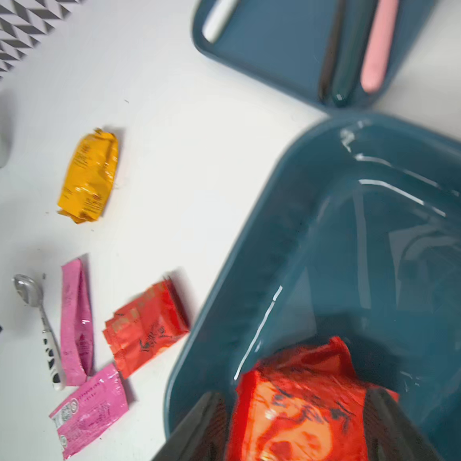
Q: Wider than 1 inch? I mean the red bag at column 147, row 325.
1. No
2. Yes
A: 2.
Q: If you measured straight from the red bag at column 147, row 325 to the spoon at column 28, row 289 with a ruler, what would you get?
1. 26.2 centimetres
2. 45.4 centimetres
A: 1.
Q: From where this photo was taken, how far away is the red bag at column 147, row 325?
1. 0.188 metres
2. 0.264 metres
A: 2.
